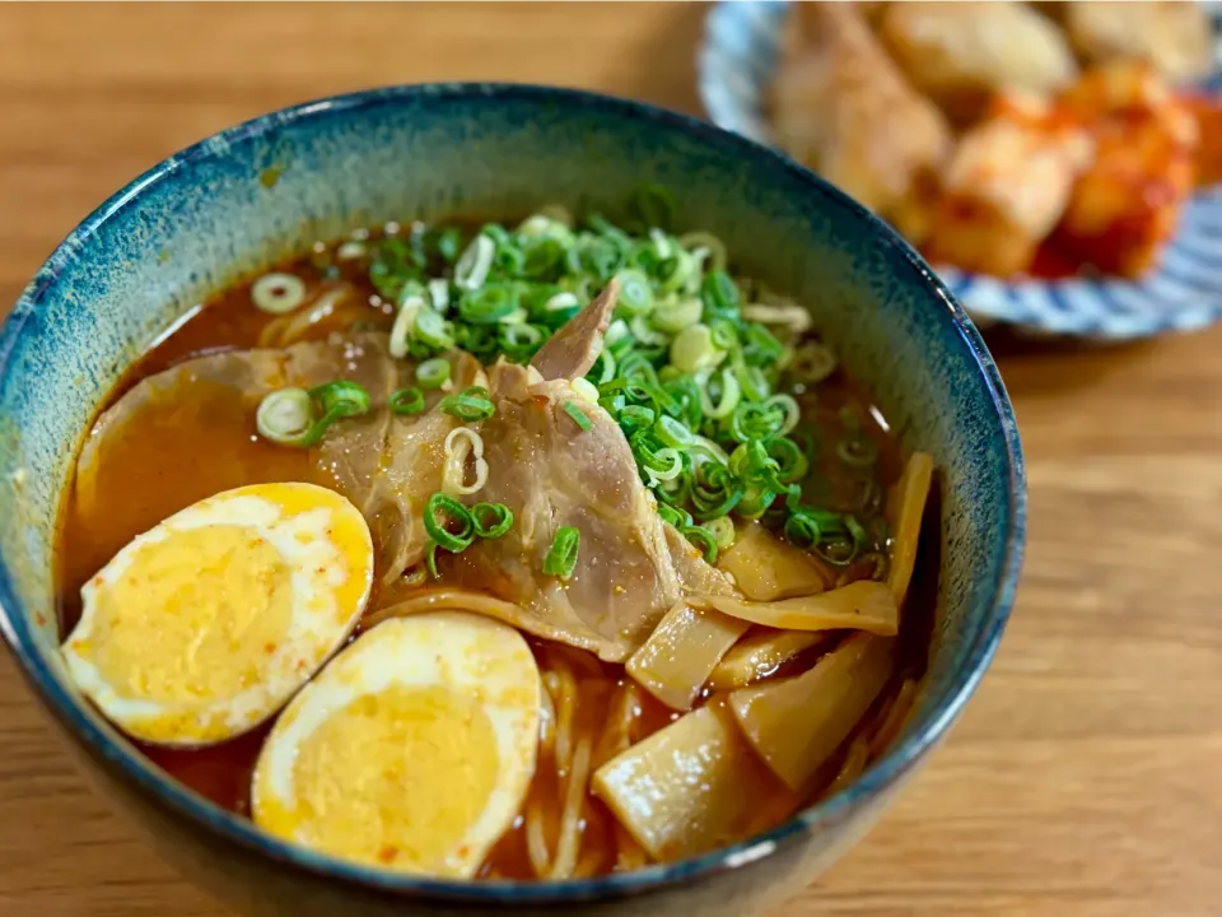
### For this image, determine the depth of the halved soft-boiled egg near column 220, row 611.
285 millimeters

### For this image, determine the depth of the sliced pork chashu near column 575, row 499.
308 millimeters

### What's the biggest dimension of the halved soft-boiled egg near column 220, row 611?
52 millimeters

### Give me the width of the halved soft-boiled egg near column 220, row 611, please.
35 millimeters

